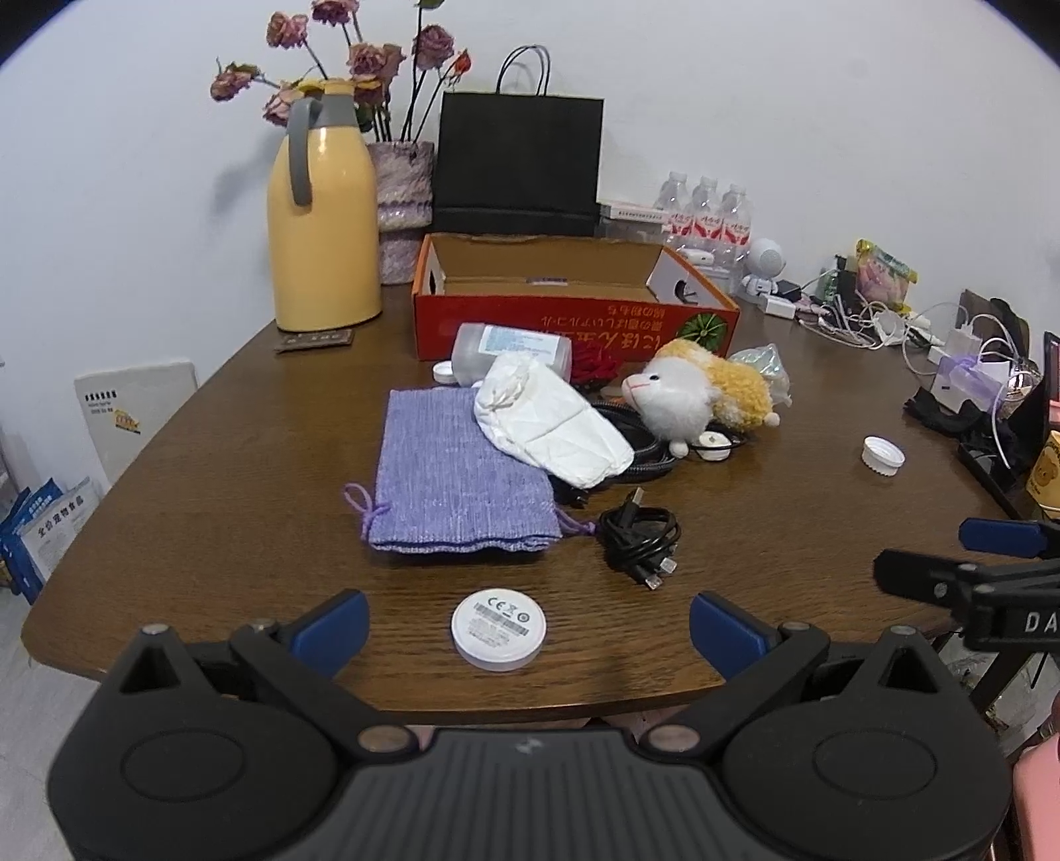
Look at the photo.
Q1. What would you say the width of the flat white round puck seen at (501, 628) is?
A1. 0.041 m

Q2. Pick the nearer of the brown wooden table seen at (198, 477) and the soft lilac woven drawstring pouch seen at (450, 490).
A2. the soft lilac woven drawstring pouch

Q3. Figure out whether the flat white round puck seen at (501, 628) or the crumpled white cloth bag seen at (549, 424) is nearer the camera.
A3. the flat white round puck

Q4. How far back from the lens is the white-and-yellow plush toy seen at (701, 393)?
A4. 0.305 m

